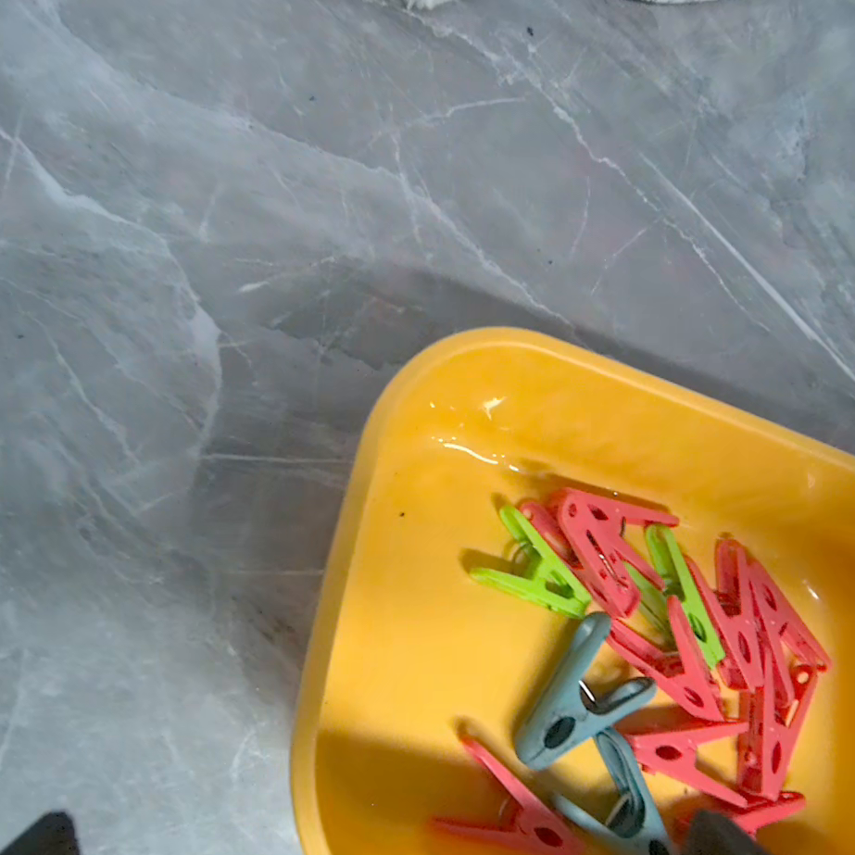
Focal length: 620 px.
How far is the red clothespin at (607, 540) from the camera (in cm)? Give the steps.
Actual span ~ 3.6 cm
Edges: (593, 593), (618, 501)
Apparent span = sqrt((618 - 593)**2 + (593 - 501)**2) = 95 px
Depth = focal length * actual span / apparent span = 620 * 3.6 / 95 = 23.5 cm
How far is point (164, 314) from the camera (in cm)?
22.5
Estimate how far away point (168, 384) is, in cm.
22.1
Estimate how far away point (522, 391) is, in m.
0.209
